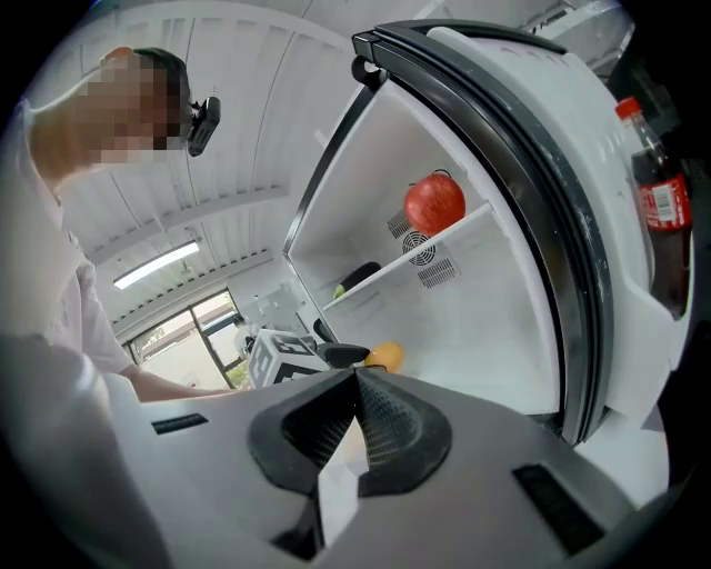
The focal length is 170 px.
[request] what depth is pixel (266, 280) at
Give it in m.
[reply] 3.31 m
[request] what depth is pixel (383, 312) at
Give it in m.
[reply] 0.47 m
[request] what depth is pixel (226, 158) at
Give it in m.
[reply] 1.21 m
